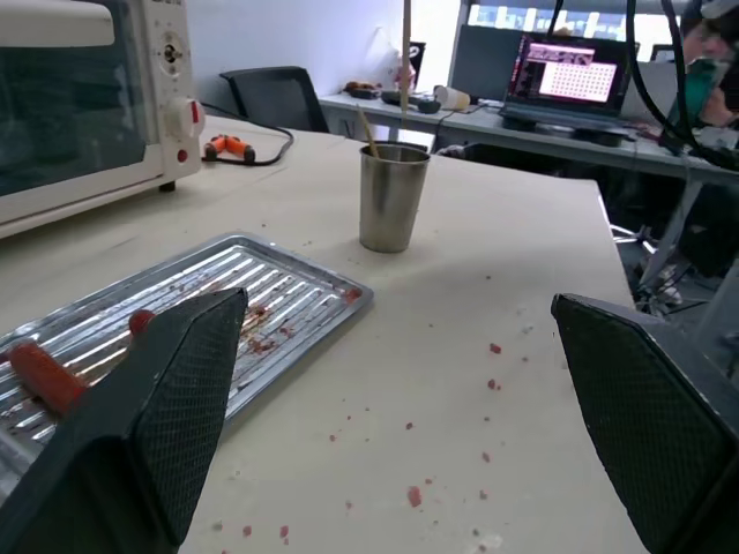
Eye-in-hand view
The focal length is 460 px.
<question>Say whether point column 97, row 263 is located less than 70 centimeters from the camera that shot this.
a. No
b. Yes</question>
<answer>b. Yes</answer>
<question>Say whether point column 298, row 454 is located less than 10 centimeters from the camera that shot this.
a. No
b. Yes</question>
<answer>a. No</answer>
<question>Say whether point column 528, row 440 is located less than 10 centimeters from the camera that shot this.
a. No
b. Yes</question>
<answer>a. No</answer>
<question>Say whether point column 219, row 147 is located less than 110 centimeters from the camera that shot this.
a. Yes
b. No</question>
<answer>a. Yes</answer>
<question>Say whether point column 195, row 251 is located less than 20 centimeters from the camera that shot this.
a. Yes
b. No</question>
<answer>b. No</answer>
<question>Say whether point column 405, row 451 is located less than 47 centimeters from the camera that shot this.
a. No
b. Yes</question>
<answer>b. Yes</answer>
